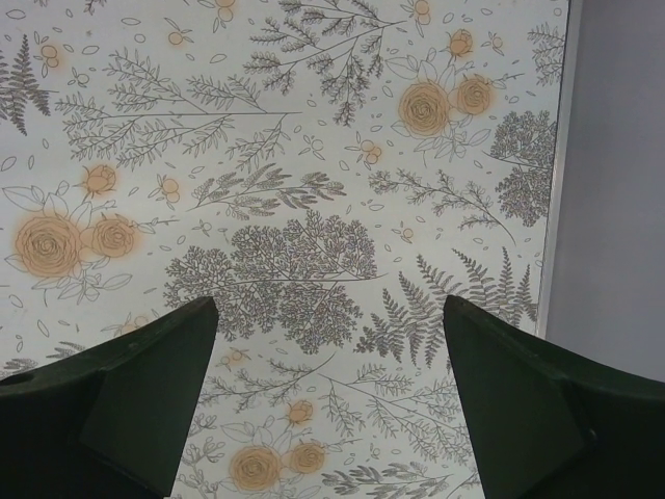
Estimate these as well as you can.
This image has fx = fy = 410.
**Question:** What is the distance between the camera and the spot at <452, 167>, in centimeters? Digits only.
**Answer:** 31.2

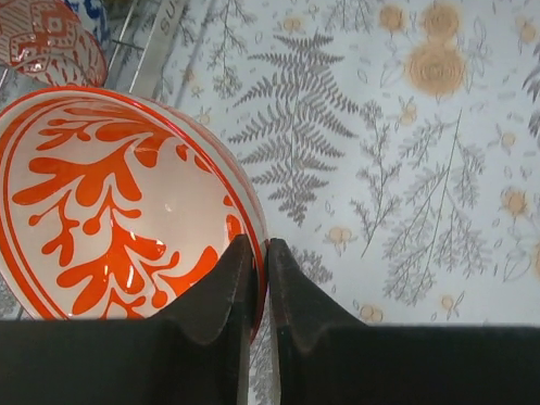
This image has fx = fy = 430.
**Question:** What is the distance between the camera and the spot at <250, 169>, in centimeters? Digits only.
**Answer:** 33.7

